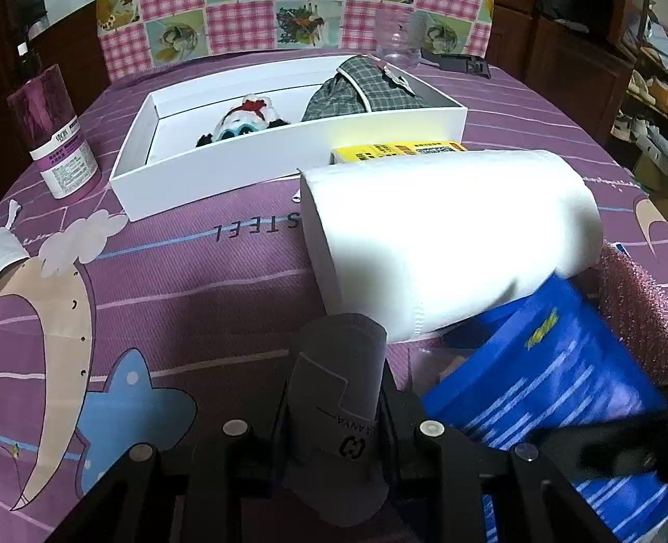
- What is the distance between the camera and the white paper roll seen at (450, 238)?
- 10.6 cm
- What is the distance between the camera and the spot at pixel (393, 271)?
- 10.0 cm
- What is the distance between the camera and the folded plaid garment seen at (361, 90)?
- 20.5 cm
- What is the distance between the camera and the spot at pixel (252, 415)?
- 8.4 cm
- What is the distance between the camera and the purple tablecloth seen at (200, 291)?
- 15.6 cm
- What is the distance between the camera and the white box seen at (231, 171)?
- 19.8 cm
